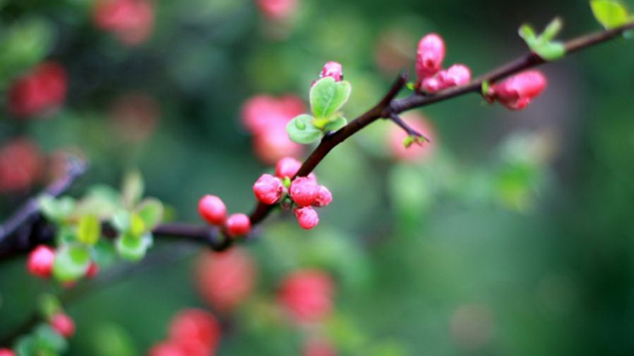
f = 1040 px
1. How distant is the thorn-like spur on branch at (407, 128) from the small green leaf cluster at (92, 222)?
The distance separating the small green leaf cluster at (92, 222) and the thorn-like spur on branch at (407, 128) is roughly 10.1 centimetres.
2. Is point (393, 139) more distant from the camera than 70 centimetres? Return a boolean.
False
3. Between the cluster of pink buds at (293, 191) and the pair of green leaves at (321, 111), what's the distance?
Going straight from the cluster of pink buds at (293, 191) to the pair of green leaves at (321, 111) covers 2.2 centimetres.
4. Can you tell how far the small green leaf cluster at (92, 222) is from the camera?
The z-distance from the camera to the small green leaf cluster at (92, 222) is 30.3 centimetres.
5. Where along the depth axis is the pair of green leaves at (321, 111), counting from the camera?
The range from the camera to the pair of green leaves at (321, 111) is 26.4 centimetres.
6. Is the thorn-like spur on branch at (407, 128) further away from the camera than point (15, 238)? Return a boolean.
False
